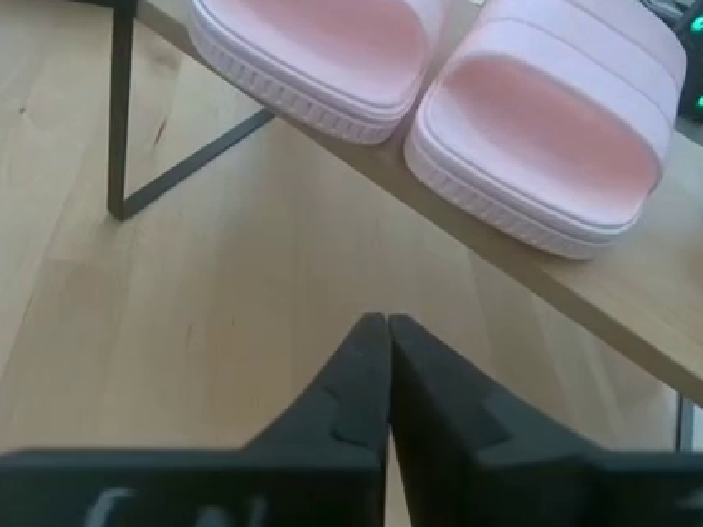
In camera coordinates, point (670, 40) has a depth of 21 cm.
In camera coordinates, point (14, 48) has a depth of 38 cm.
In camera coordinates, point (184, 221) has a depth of 34 cm.
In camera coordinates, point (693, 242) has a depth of 25 cm.
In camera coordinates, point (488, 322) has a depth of 38 cm.
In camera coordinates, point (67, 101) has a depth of 36 cm.
